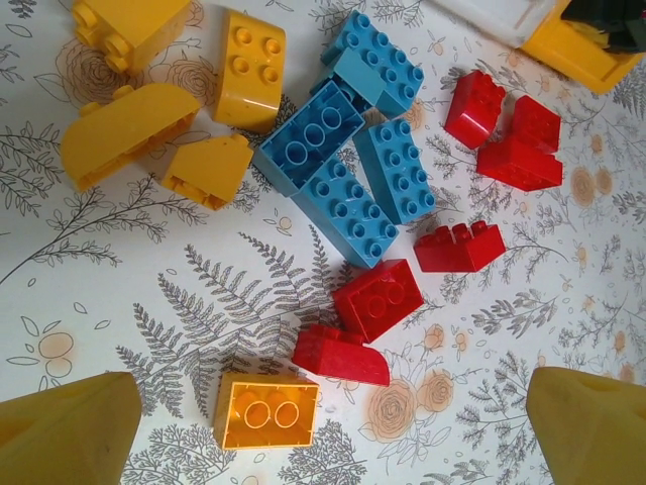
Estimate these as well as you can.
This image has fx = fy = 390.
[request] Suppose a caption reads 'the orange-yellow lego @ <252, 61> appears on the right side of the orange-yellow brick @ <131, 30>'. Is the caption correct?
[A] yes [B] no
[reply] [A] yes
[request] Reading the scene left to right like a line of text, which comes first, the orange-yellow lego @ <252, 61> or the orange-yellow brick @ <131, 30>?
[A] the orange-yellow brick [B] the orange-yellow lego
[reply] [A] the orange-yellow brick
